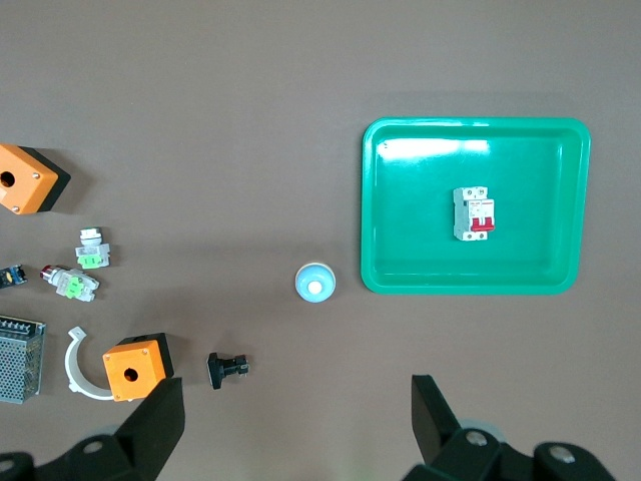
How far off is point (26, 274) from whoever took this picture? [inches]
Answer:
About 24.6 inches
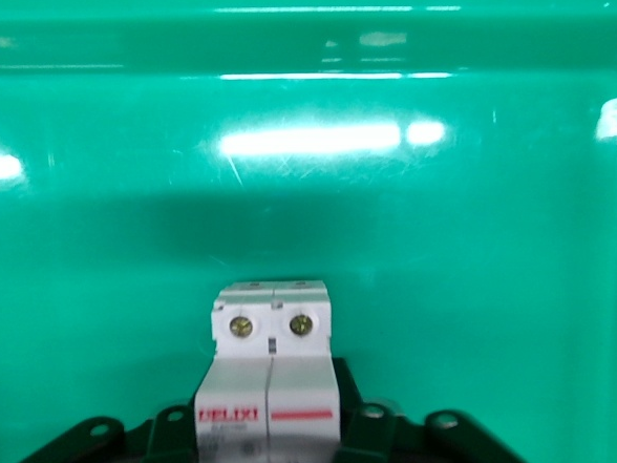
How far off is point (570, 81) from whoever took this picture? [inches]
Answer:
About 6.2 inches
